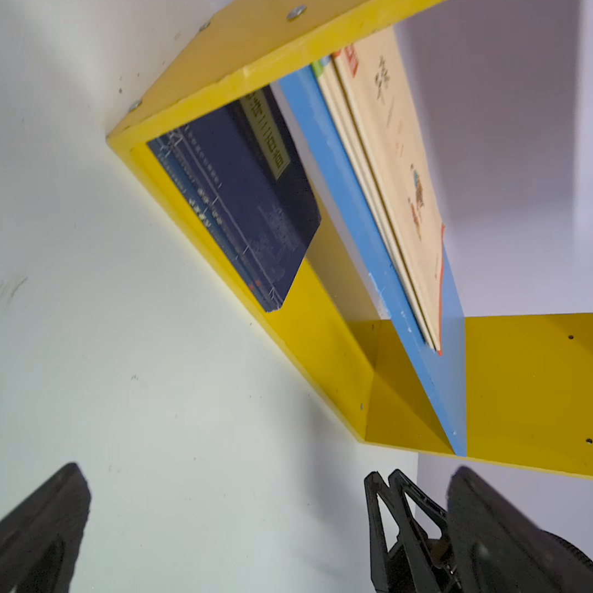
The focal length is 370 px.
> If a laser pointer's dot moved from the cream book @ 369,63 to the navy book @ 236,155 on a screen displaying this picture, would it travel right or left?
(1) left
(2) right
(1)
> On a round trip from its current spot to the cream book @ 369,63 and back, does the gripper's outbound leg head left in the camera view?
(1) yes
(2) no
(2)
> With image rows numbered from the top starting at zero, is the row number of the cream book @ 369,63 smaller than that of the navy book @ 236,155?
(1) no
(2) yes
(2)
